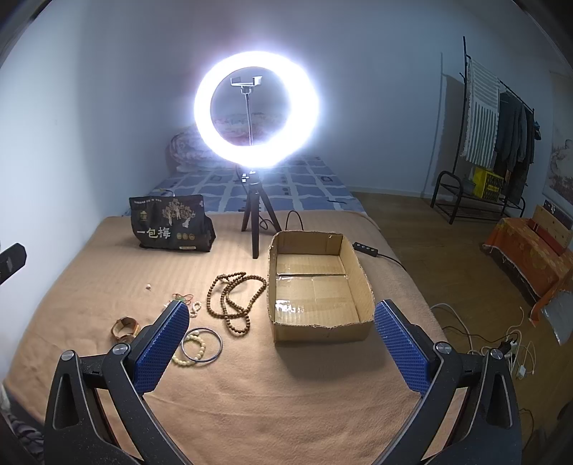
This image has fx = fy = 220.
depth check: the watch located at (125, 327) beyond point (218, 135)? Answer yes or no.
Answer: No.
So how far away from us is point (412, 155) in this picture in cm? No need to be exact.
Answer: 166 centimetres.
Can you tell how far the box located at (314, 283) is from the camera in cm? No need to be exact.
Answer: 45 centimetres.
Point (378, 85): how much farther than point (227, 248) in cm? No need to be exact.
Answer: 78 centimetres.
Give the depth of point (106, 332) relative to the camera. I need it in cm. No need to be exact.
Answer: 30 centimetres.
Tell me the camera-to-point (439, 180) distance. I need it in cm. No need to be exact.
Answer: 151 centimetres.
